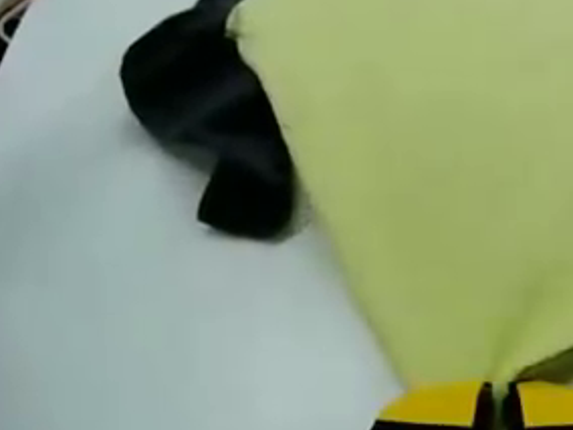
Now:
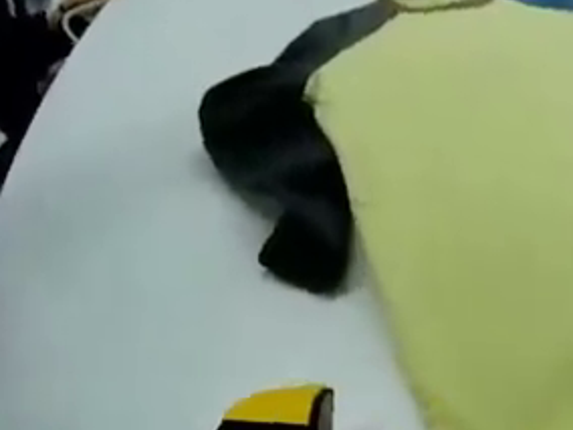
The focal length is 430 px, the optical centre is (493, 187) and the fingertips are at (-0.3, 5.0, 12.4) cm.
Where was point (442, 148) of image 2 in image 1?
[380, 62]
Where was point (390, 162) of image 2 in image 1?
[325, 85]
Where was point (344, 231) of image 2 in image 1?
[282, 167]
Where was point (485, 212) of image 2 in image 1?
[432, 123]
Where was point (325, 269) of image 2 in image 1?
[268, 213]
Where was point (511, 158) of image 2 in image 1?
[455, 63]
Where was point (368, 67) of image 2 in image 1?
out of view
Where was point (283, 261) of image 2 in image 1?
[223, 213]
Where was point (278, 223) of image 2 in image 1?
[214, 173]
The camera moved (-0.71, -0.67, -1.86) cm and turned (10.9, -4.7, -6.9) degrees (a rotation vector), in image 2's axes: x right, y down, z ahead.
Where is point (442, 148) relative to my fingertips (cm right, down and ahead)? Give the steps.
Match in image 1: (380, 62)
Lens distortion: too large to triangulate
Depth by eye ≈ 24.4 cm
Right of the camera = (x - centre x) · depth / focal length = (442 - 493) · 24.4 / 430 = -2.9 cm
Down from the camera = (y - centre y) · depth / focal length = (148 - 187) · 24.4 / 430 = -2.2 cm
From the fingertips = (right, down, depth) - fingertips = (-2.9, -2.2, 24.4) - (-0.3, 5.0, 12.4) = (-2.6, -7.2, 12.0) cm
Would closing now pinch that exact spot? no
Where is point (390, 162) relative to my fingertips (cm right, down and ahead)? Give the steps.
Match in image 1: (325, 85)
Lens distortion: too large to triangulate
Depth by eye ≈ 23.0 cm
Right of the camera = (x - centre x) · depth / focal length = (390 - 493) · 23.0 / 430 = -5.5 cm
Down from the camera = (y - centre y) · depth / focal length = (162 - 187) · 23.0 / 430 = -1.3 cm
From the fingertips = (right, down, depth) - fingertips = (-5.5, -1.3, 23.0) - (-0.3, 5.0, 12.4) = (-5.2, -6.3, 10.6) cm
Would closing now pinch that exact spot? no
